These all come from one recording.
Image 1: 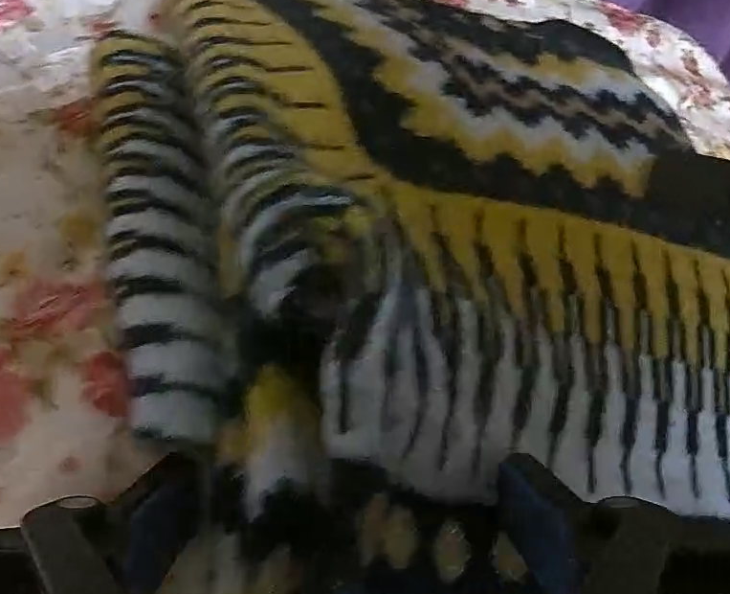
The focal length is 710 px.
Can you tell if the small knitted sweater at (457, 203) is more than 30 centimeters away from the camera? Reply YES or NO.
NO

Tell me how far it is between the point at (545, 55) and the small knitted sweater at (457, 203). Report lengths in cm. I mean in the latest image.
Estimated: 11.6 centimeters.

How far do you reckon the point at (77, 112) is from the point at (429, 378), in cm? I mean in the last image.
About 13.7 centimeters.

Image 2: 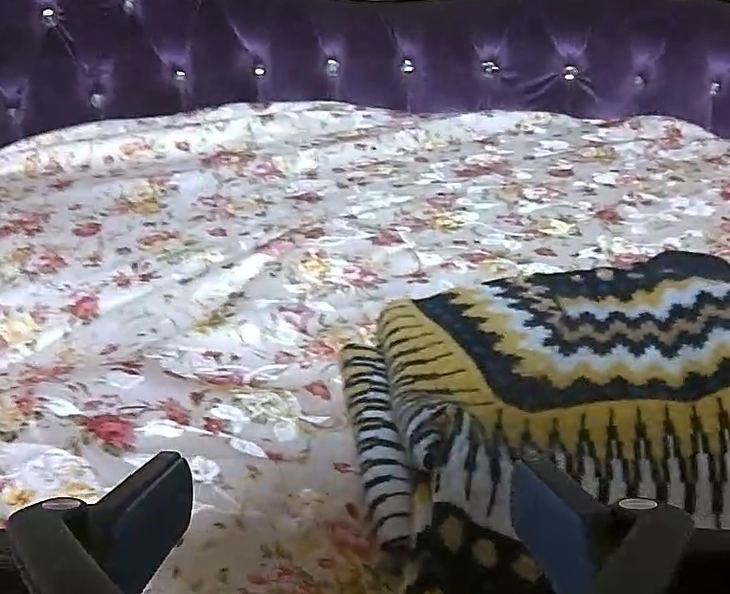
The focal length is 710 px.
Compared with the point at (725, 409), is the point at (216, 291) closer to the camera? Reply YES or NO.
NO

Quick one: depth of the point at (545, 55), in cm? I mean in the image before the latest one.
Somewhere near 25.2 centimeters.

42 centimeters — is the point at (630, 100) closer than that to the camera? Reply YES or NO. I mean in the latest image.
NO

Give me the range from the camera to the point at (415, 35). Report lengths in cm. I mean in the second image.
The depth is 79.1 centimeters.

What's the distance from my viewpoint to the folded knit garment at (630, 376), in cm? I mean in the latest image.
It's 30.5 centimeters away.

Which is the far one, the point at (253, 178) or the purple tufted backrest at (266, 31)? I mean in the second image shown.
It would be the purple tufted backrest at (266, 31).

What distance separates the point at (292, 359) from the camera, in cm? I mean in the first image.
Roughly 13.8 centimeters.

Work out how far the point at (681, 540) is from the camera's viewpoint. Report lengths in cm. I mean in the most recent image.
Maybe 8.6 centimeters.

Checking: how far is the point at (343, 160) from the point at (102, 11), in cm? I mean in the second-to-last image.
It comes to 13.2 centimeters.

